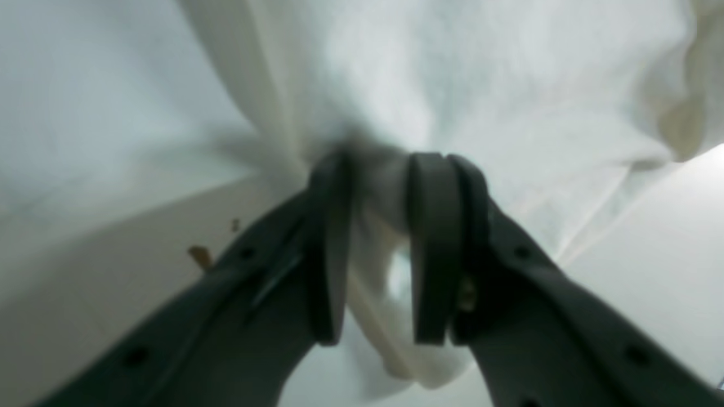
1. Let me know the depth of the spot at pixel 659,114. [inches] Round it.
7 in
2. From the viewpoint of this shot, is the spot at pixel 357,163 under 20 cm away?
yes
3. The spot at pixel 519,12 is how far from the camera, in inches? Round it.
5 in
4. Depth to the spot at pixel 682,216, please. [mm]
205 mm
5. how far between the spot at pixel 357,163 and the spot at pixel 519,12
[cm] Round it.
8 cm
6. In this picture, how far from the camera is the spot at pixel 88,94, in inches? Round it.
4 in
